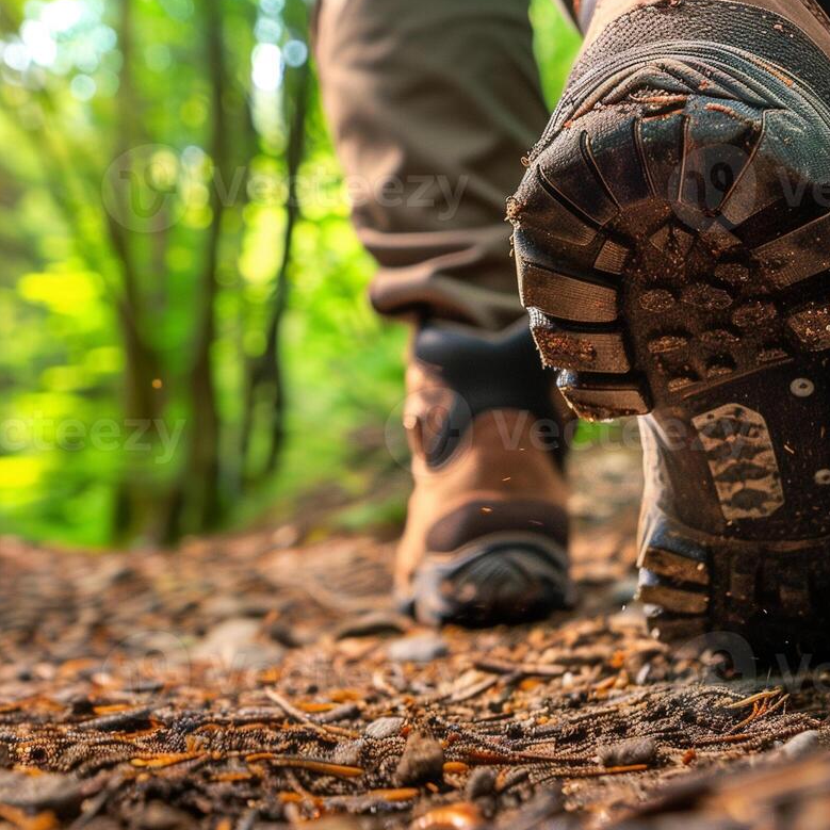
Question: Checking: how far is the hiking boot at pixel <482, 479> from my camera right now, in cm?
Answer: It's 65.0 cm away.

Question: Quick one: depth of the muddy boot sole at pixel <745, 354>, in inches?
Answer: The muddy boot sole at pixel <745, 354> sits about 17.3 in away.

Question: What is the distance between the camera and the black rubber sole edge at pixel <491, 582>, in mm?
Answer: That's 629 mm.

